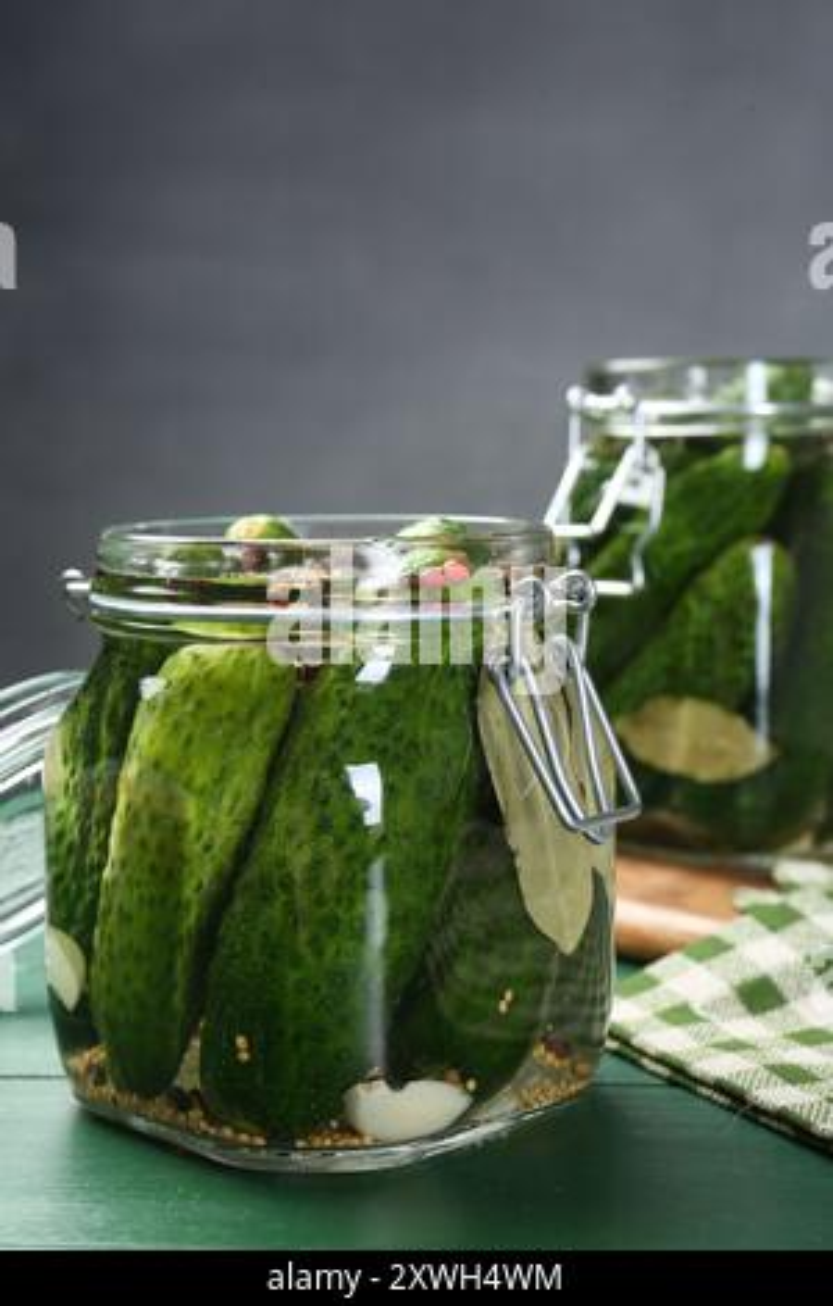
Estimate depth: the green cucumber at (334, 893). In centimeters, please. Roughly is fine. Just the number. 72
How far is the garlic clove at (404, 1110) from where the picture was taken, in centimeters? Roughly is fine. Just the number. 74
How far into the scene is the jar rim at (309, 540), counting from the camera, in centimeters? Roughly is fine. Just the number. 74
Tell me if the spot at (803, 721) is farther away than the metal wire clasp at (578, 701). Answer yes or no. yes
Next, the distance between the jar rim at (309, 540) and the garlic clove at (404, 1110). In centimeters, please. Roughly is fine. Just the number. 12
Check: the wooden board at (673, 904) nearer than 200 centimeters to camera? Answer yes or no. yes
